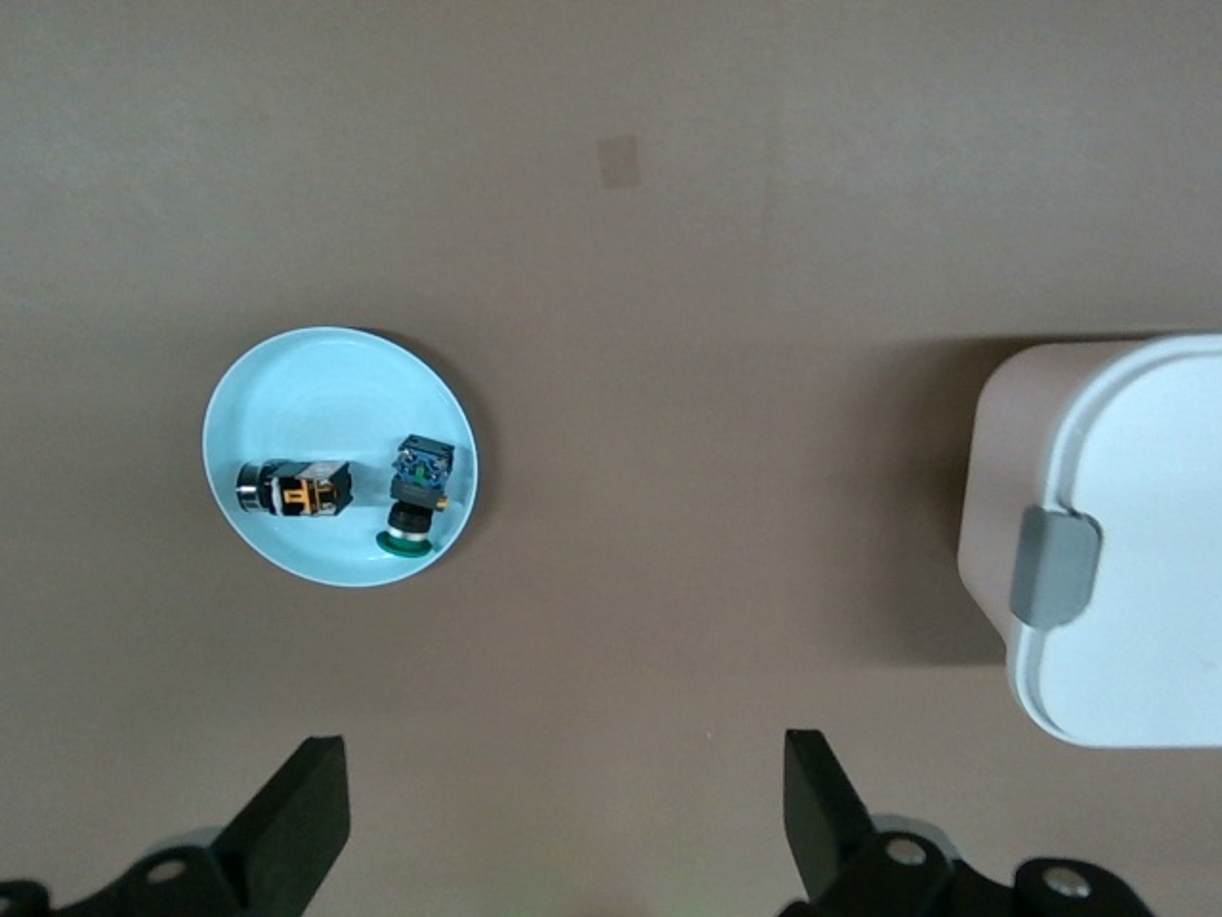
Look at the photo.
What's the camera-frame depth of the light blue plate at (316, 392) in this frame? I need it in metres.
I'd estimate 0.504 metres.
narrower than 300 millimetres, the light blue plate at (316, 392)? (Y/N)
Y.
